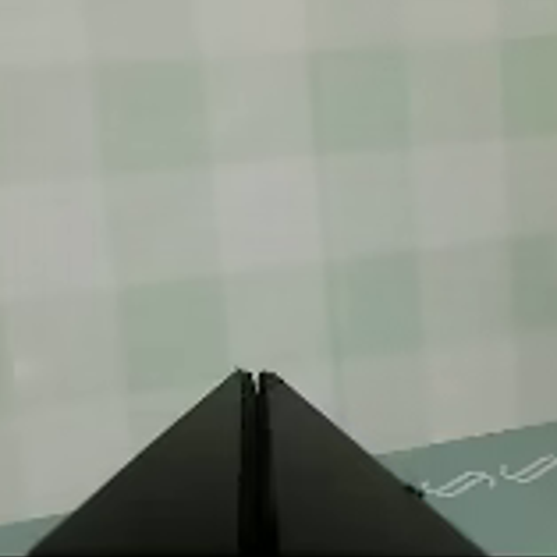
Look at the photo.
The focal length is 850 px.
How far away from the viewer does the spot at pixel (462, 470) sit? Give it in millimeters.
346
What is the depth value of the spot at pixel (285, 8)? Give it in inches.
12.1
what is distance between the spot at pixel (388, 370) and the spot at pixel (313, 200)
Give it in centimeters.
7.3
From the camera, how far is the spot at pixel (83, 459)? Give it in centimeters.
30.5
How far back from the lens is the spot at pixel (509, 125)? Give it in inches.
13.2
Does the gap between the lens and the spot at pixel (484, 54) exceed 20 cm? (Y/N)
Y
